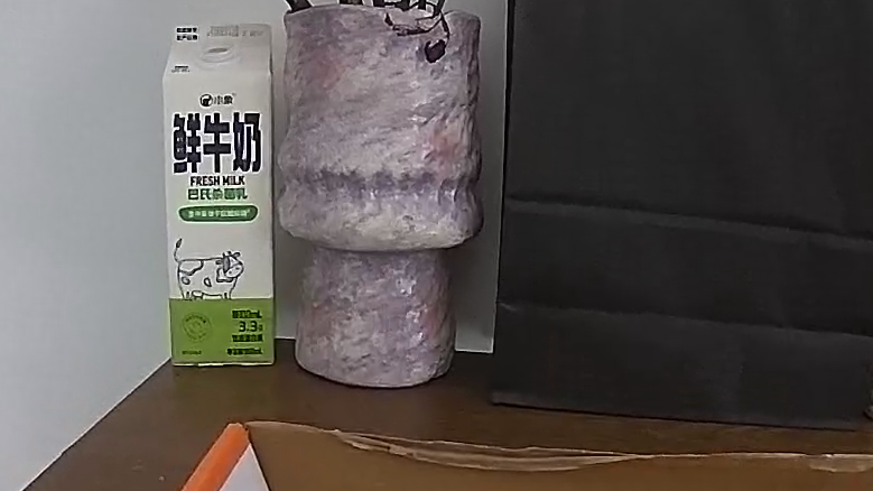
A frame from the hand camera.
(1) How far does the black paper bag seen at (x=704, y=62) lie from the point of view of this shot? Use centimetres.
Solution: 45.0 centimetres
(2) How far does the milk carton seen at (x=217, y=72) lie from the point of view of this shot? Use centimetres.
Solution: 53.1 centimetres
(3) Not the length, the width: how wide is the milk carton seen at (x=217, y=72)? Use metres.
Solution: 0.070 metres
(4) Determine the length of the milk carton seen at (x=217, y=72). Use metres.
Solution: 0.235 metres
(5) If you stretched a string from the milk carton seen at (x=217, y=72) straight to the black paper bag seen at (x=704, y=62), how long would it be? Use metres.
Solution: 0.309 metres
